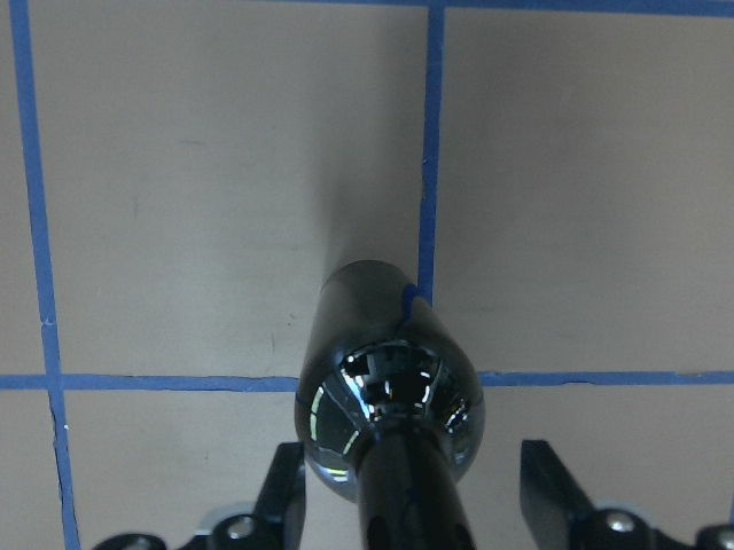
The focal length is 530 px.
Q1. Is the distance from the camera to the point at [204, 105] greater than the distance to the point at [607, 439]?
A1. No

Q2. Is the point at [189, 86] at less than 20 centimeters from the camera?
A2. No

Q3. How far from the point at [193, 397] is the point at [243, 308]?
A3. Somewhere around 7.0 centimeters.

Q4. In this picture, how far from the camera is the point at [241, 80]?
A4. About 31.3 centimeters.

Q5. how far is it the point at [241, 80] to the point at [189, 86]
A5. The distance is about 3.0 centimeters.

